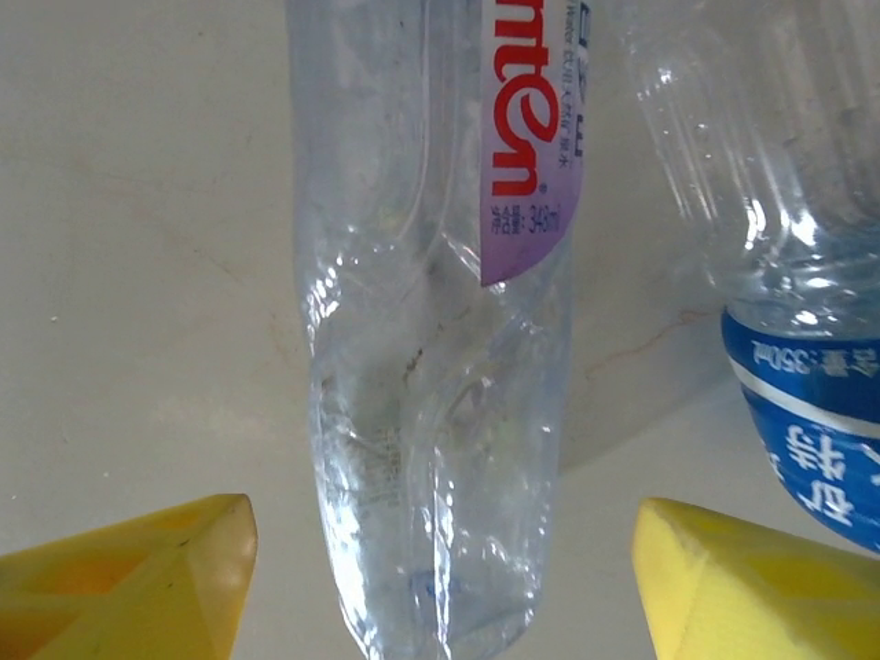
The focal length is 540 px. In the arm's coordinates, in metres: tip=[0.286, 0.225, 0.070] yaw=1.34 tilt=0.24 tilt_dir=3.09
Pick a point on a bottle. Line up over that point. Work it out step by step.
Bottle: pixel (428, 356)
Spot straight below the gripper: (447, 493)
Error right in the picture ≈ -0.004 m
Error up in the picture ≈ 0.029 m
Picture right, in the arm's axes = (cos(yaw), sin(yaw)) = (cos(1.34), sin(1.34)) = (0.229, 0.973)
Picture up, in the arm's axes = (-sin(yaw), cos(yaw)) = (-0.973, 0.229)
Move = error right × picture right + error up × picture up = -0.004 × (0.229, 0.973) + 0.029 × (-0.973, 0.229) = (-0.029, 0.003) m
Target = tip + move = (0.286, 0.225) + (-0.029, 0.003) = (0.257, 0.228) m
Length of the move = √((-0.029)² + 0.003²) = 0.029 m
Lined up before the move (within 0.02 m)? 0.029 ≥ 0.02, so no
